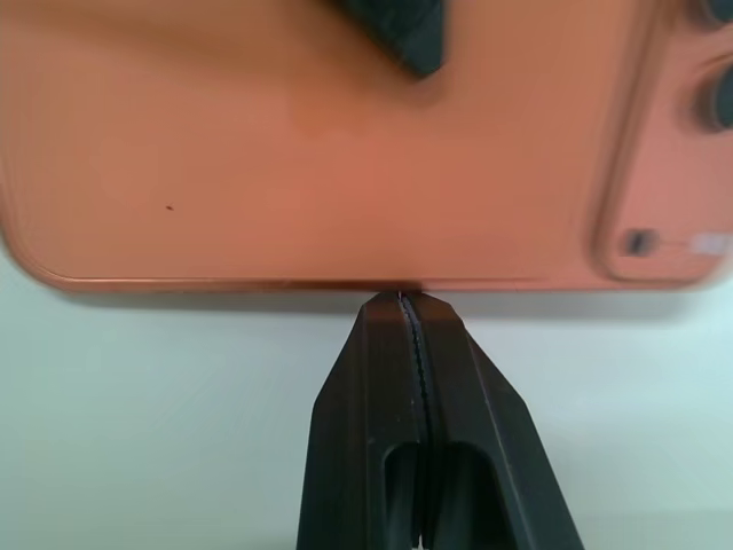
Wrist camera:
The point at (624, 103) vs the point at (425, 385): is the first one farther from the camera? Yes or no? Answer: yes
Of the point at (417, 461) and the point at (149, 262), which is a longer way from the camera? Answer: the point at (149, 262)
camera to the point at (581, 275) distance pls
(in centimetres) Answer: approximately 9.6 cm
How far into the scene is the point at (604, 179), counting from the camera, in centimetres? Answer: approximately 9.2 cm
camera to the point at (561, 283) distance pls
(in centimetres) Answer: approximately 9.6 cm
